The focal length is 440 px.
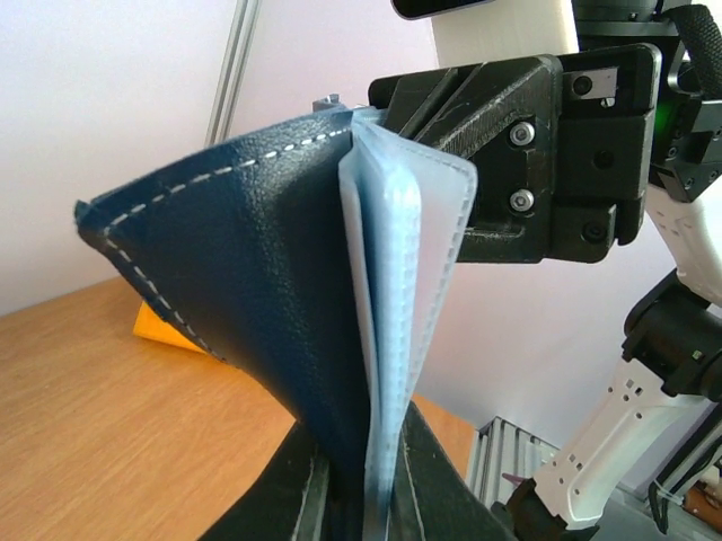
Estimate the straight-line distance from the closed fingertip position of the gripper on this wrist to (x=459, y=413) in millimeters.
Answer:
836

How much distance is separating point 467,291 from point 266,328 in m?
0.765

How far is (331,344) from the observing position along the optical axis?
6.7 cm

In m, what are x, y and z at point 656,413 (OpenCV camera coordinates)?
(0.278, 0.136, 0.407)

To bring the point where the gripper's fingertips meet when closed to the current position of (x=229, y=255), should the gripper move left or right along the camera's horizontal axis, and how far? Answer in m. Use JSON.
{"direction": "left", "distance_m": 0.018}

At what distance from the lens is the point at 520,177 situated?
138mm

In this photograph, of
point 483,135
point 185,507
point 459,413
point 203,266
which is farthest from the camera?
point 459,413

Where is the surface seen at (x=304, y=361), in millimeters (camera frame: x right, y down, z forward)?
(-8, 14, 66)

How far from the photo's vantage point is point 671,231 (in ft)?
1.046

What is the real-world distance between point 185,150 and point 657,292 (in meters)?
0.774

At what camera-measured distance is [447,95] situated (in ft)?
0.465

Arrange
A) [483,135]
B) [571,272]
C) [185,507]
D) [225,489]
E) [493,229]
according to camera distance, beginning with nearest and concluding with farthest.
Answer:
[483,135] → [493,229] → [185,507] → [225,489] → [571,272]

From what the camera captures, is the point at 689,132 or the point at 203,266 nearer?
the point at 203,266

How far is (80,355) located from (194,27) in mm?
538

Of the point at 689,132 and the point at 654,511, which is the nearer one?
the point at 689,132

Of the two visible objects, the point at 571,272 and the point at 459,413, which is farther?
the point at 459,413

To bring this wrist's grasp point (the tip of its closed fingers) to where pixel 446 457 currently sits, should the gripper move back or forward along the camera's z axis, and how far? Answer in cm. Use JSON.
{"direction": "back", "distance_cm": 2.8}

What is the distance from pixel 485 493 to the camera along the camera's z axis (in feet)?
2.188

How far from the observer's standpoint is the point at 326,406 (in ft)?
0.224

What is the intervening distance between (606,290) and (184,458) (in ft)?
2.217

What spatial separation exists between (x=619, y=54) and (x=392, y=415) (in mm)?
135

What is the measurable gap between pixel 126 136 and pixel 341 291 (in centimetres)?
75.4

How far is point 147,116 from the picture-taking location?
0.710 meters

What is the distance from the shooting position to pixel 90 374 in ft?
1.971

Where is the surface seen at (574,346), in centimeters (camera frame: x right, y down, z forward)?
(37.7, 13.8, 76.1)

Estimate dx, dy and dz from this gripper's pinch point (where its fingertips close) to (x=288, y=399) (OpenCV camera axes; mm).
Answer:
(-11, -13, -26)

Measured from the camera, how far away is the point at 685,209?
0.278 m
